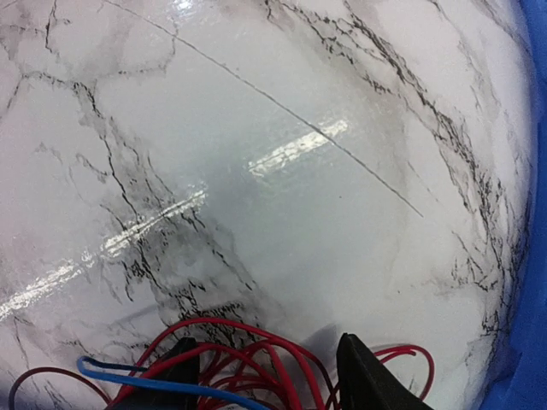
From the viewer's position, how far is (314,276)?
99 mm

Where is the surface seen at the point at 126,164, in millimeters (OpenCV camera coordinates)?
(-47, -13, 91)

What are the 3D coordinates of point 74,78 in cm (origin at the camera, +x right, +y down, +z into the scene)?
(-7.1, -4.6, 8.7)

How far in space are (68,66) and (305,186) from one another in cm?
10.0

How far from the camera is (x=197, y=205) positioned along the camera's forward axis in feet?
0.308

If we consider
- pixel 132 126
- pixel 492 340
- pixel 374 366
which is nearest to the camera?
pixel 374 366

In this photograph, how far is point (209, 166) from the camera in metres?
0.094

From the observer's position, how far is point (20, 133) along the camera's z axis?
8.5cm

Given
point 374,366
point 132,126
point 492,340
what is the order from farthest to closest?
point 492,340 → point 132,126 → point 374,366

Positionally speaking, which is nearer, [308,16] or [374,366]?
[374,366]

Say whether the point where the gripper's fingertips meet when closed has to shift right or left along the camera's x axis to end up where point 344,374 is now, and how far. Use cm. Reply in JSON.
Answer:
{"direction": "right", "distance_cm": 2.6}

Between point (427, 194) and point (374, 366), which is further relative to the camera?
point (427, 194)

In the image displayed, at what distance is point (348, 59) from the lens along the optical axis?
99 millimetres

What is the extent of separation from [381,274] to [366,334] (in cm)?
2.5

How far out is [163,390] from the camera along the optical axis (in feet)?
0.208

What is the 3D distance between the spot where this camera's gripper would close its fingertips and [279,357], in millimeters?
9

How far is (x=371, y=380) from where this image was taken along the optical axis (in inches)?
2.55

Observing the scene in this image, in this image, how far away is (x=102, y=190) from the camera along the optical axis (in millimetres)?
90

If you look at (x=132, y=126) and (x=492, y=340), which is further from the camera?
(x=492, y=340)

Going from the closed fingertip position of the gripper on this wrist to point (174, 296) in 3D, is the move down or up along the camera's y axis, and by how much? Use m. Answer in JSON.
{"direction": "up", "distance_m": 0.020}

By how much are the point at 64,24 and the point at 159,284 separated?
4.35 inches

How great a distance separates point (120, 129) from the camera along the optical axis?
0.090 meters

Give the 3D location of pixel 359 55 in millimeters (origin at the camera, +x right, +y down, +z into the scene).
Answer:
(35, -56, 99)

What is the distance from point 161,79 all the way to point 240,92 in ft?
0.091

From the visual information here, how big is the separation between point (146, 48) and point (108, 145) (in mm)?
38

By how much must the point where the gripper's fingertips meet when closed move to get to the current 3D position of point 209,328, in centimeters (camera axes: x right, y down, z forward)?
(-2.1, -0.8, 0.2)

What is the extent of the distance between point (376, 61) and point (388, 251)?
0.073 meters
